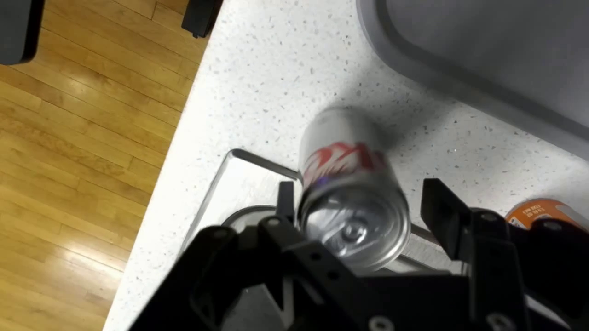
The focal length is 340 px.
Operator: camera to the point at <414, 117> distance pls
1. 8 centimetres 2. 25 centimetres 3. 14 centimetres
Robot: 2
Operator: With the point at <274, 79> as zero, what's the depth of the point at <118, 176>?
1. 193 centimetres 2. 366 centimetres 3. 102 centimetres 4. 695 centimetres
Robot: 3
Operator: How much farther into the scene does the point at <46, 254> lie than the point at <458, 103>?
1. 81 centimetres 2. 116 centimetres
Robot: 2
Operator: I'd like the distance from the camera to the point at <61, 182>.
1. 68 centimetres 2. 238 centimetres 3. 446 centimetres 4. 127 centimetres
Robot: 4
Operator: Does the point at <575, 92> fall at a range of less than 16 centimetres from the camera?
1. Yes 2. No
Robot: 2
